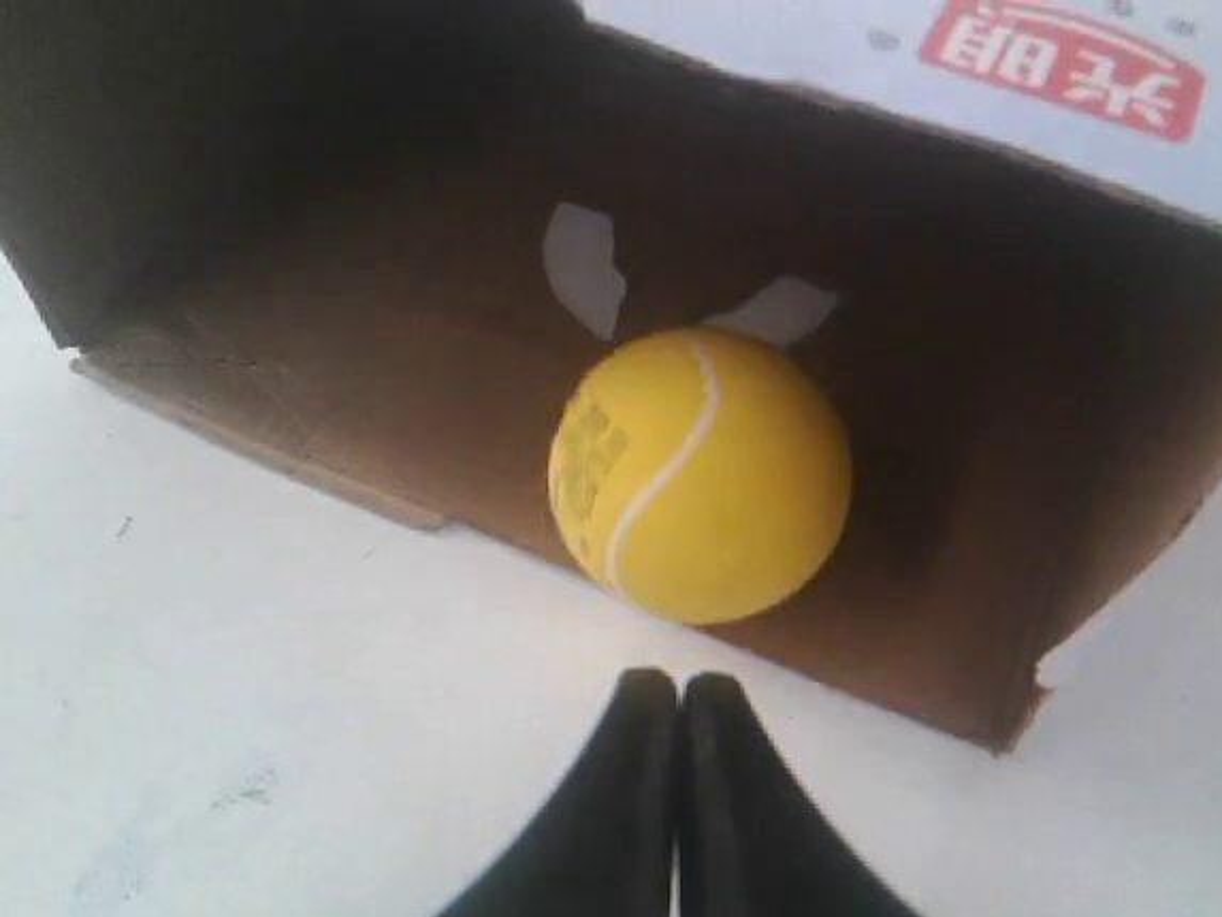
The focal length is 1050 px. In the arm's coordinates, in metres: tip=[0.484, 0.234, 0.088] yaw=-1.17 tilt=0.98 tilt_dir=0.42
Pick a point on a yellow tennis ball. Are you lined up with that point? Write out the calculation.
Yellow tennis ball: pixel (702, 474)
Where the gripper would land if it went straight down: (674, 904)
Error right in the image ≈ 0.004 m
Error up in the image ≈ 0.050 m
Image right, in the arm's axes = (cos(yaw), sin(yaw)) = (cos(-1.17), sin(-1.17)) = (0.390, -0.921)
Image up, in the arm's axes = (-sin(yaw), cos(yaw)) = (0.921, 0.390)
Move = error right × image right + error up × image up = 0.004 × (0.390, -0.921) + 0.050 × (0.921, 0.390) = (0.048, 0.016) m
New position = tip + move = (0.484, 0.234) + (0.048, 0.016) = (0.532, 0.250) m
Distance to move = √(0.048² + 0.016²) = 0.051 m
Lined up (within 0.02 m)? 0.051 ≥ 0.02, so no
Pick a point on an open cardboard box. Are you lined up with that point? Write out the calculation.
Open cardboard box: pixel (1067, 470)
Where the gripper would land if it went straight down: (674, 904)
Error right in the image ≈ 0.084 m
Error up in the image ≈ 0.087 m
Image right, in the arm's axes = (cos(yaw), sin(yaw)) = (cos(-1.17), sin(-1.17)) = (0.390, -0.921)
Image up, in the arm's axes = (-sin(yaw), cos(yaw)) = (0.921, 0.390)
Move = error right × image right + error up × image up = 0.084 × (0.390, -0.921) + 0.087 × (0.921, 0.390) = (0.113, -0.043) m
New position = tip + move = (0.484, 0.234) + (0.113, -0.043) = (0.597, 0.191) m
Distance to move = √(0.113² + (-0.043)²) = 0.121 m
Lined up (within 0.02 m)? 0.121 ≥ 0.02, so no
